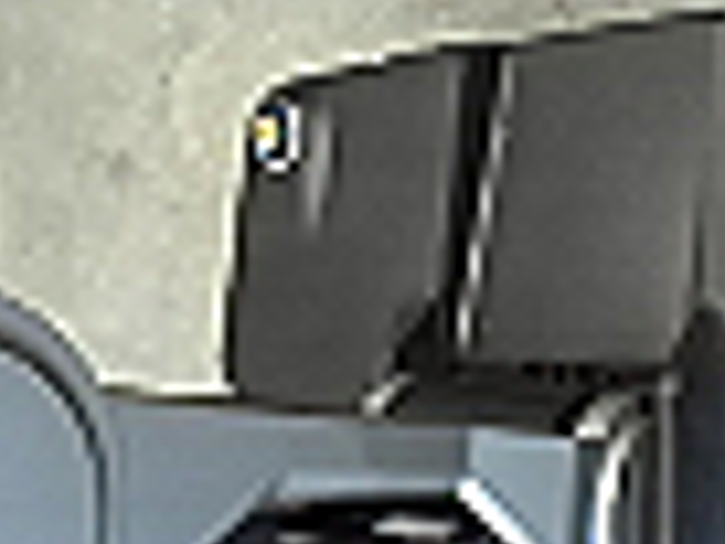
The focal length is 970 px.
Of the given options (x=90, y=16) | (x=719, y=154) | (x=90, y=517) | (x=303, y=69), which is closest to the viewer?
(x=90, y=517)

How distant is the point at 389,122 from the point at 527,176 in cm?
11.8

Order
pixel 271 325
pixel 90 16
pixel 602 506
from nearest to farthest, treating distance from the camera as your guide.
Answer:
pixel 602 506 < pixel 271 325 < pixel 90 16

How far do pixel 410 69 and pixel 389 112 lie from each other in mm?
36

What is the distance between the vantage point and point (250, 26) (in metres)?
1.24

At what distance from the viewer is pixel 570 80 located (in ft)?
2.25

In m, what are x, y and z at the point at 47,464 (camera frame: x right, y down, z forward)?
(-0.084, 0.052, 0.278)

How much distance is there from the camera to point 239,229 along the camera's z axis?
0.83 m

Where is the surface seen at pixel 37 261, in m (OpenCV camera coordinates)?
(-0.491, -0.017, 1.571)

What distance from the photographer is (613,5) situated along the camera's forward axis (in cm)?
89.7

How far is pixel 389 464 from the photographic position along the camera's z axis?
0.47 meters

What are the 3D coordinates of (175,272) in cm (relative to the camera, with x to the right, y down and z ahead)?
(-24.4, 0.0, 134.3)

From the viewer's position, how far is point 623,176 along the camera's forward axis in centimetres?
63.1

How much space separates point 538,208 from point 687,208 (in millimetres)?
117

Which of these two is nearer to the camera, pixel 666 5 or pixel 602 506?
pixel 602 506

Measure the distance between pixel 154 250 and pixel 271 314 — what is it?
0.62 metres

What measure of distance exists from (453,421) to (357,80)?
1.110 ft

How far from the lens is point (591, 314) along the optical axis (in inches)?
24.51

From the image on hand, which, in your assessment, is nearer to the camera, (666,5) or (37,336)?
(37,336)

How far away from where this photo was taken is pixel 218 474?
33.9cm

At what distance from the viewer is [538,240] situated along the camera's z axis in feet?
2.19

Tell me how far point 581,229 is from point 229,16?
75.9 centimetres

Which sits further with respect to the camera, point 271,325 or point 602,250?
point 271,325
